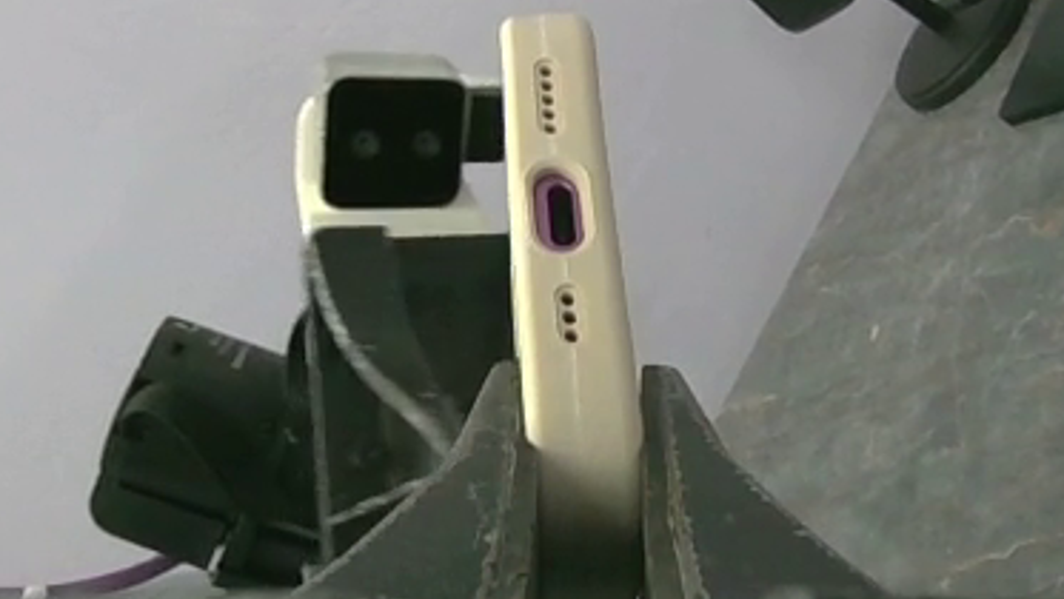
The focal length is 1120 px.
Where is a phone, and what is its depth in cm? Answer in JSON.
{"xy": [580, 386], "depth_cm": 11.2}
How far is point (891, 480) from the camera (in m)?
0.529
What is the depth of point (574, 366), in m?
0.113
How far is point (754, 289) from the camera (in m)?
0.843
